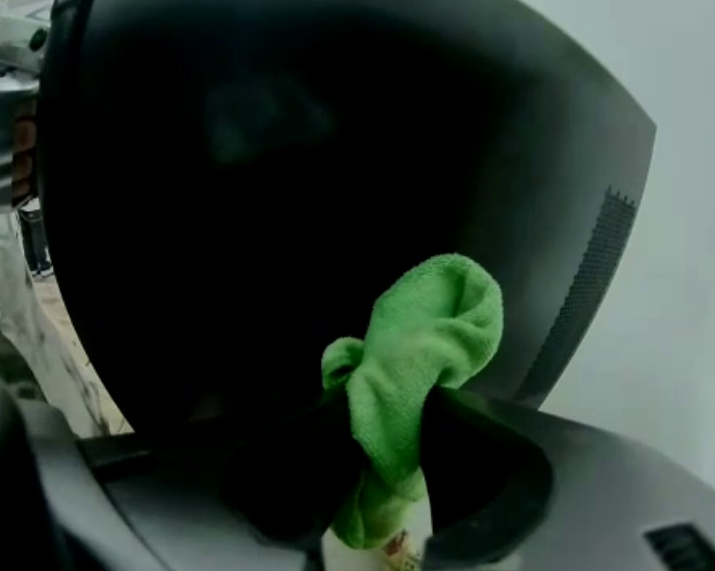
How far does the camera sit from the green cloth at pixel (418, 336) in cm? 9.7 centimetres
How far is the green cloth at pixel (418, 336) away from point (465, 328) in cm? 2.0 centimetres
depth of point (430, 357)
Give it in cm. 9.3 centimetres
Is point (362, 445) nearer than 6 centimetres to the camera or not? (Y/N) N
